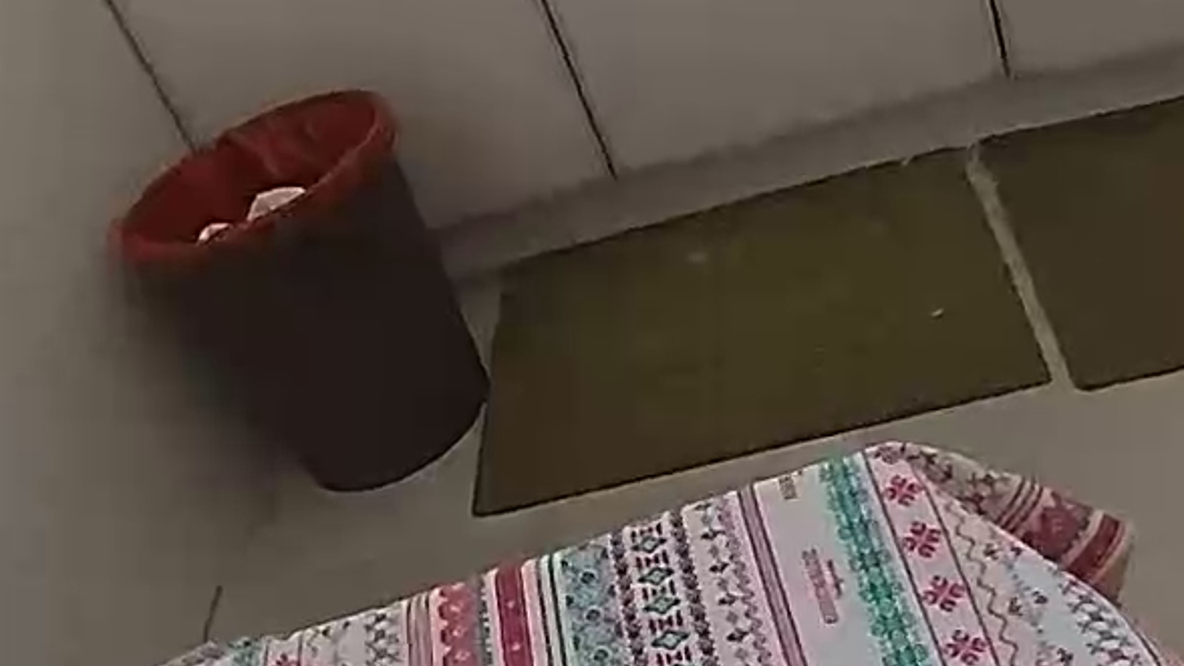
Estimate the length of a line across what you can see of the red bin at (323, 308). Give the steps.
Actual span ≈ 22.5 cm
Opposite edges: (208, 363), (432, 239)
Apparent span = √((432 − 208)² + (363 − 239)²) = 256 px
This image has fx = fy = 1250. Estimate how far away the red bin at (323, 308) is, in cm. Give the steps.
Distance from the camera = focal length × actual span ÷ apparent span = 1250 × 22.5 ÷ 256 = 109.9 cm
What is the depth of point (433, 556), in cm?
103.6
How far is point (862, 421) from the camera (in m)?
0.972
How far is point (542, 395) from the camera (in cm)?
114.4
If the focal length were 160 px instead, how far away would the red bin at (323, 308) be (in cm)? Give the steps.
Distance from the camera = focal length × actual span ÷ apparent span = 160 × 22.5 ÷ 256 = 14.1 cm
